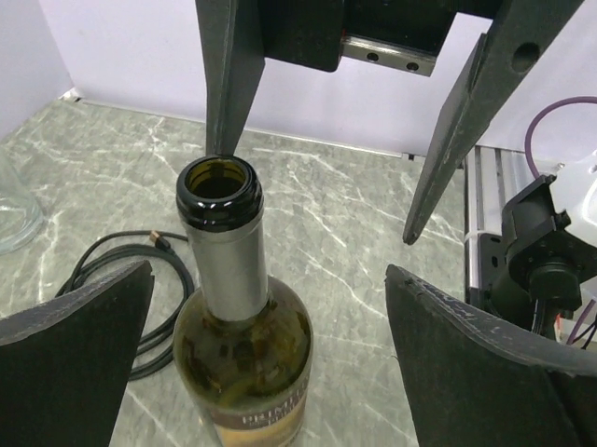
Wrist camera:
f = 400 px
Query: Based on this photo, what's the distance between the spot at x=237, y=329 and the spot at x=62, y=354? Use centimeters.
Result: 9.6
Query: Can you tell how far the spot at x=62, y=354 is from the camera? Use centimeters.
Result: 8.7
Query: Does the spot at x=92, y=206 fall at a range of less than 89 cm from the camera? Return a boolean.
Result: True
